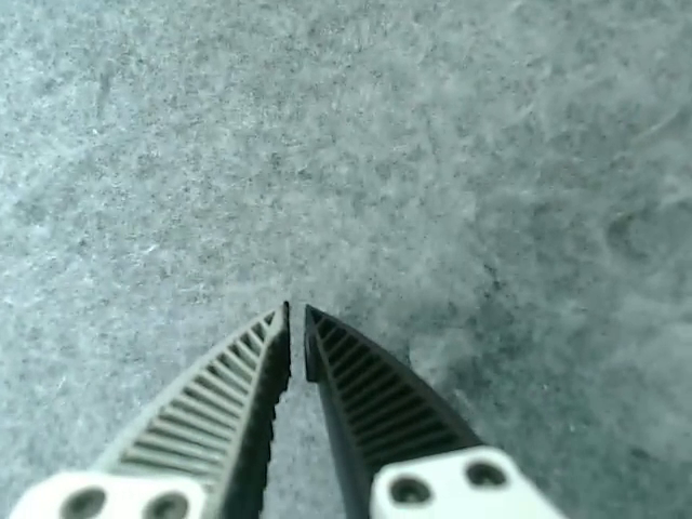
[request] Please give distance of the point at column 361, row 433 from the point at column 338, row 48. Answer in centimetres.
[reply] 11.9 cm
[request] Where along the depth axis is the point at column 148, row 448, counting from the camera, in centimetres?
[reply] 8.5 cm
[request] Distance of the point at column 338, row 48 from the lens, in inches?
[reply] 6.1 in
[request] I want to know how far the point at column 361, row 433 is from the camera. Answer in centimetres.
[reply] 9.0 cm
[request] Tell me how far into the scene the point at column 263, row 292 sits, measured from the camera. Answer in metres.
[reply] 0.144 m
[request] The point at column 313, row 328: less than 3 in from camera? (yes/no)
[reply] no
